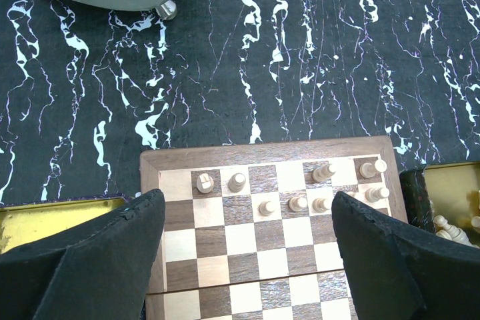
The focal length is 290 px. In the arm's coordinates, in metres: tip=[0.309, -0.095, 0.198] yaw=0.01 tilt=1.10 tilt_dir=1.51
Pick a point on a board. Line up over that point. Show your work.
Board: pixel (229, 246)
Going straight down, the gripper lands at: (229, 211)
Error right in the image: about 0.000 m
Error up in the image: about -0.035 m
Image right, in the arm's axes = (cos(yaw), sin(yaw)) = (cos(0.01), sin(0.01)) = (1.000, 0.010)
Image up, in the arm's axes = (-sin(yaw), cos(yaw)) = (-0.010, 1.000)
Move = error right * image right + error up * image up = 0.000 * (1.000, 0.010) + (-0.035) * (-0.010, 1.000) = (0.000, -0.035) m
New position = tip + move = (0.309, -0.095) + (0.000, -0.035) = (0.309, -0.130) m
Distance to move = sqrt(0.000^2 + (-0.035)^2) = 0.035 m
Already lined up (within 0.02 m)? 0.035 >= 0.02, so no
